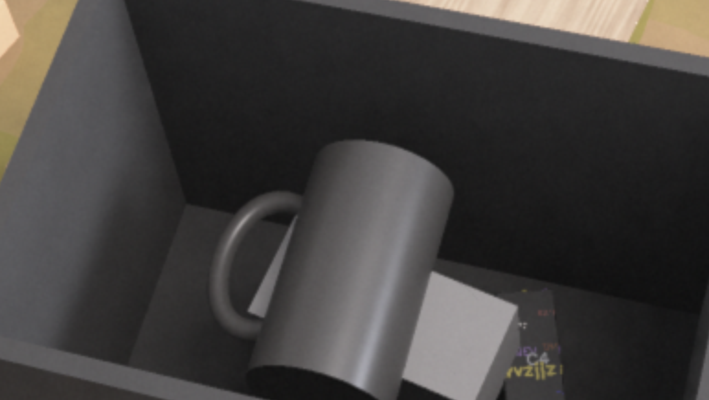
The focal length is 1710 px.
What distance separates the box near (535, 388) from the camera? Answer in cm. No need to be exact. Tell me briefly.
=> Roughly 80 cm from the viewpoint.
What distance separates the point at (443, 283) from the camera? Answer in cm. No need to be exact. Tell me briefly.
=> Roughly 76 cm from the viewpoint.
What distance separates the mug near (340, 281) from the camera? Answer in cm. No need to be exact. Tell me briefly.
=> Roughly 72 cm from the viewpoint.
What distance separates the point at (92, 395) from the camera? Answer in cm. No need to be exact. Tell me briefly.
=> Roughly 67 cm from the viewpoint.
